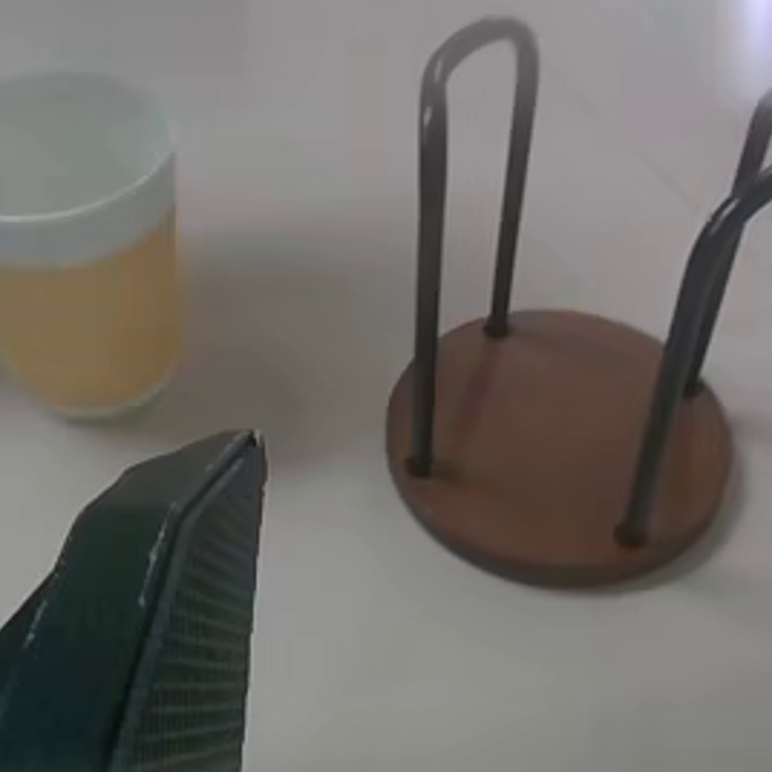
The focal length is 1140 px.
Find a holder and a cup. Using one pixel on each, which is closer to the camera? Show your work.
Holder: at (554, 439), depth: about 34.1 cm
Cup: at (41, 237), depth: about 29.7 cm
Depths: 29.7 < 34.1
Closer: cup
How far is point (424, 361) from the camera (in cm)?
33.1
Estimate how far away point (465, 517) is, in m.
0.319
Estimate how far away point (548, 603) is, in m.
0.306
